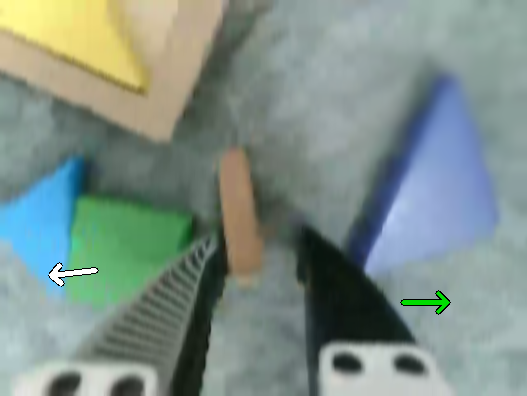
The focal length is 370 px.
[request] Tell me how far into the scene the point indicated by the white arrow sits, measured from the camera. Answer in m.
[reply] 0.106 m
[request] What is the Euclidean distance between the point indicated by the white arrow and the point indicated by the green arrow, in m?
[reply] 0.116 m
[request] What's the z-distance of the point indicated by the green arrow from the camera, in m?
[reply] 0.114 m
